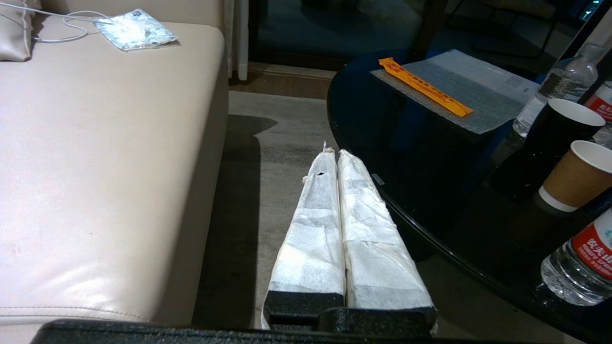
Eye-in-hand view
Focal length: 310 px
In terms of distance to the camera, between point [64, 24] and point [497, 327] the larger belongs to point [497, 327].
In camera coordinates, point [219, 241] has a depth of 860 mm.
A string stretched from point [497, 327] to point [64, 24] would measure 1277 mm.
From the look of it, point [475, 260] is 400 mm from the camera.
The direct distance between point [92, 152] and point [475, 260] works out to 542 mm.
From the viewpoint of this photo, point [92, 152] is 436 mm away.
The distance from the camera to point [594, 241] comes out to 328 mm.
Point [276, 214] sits 962 mm from the camera.
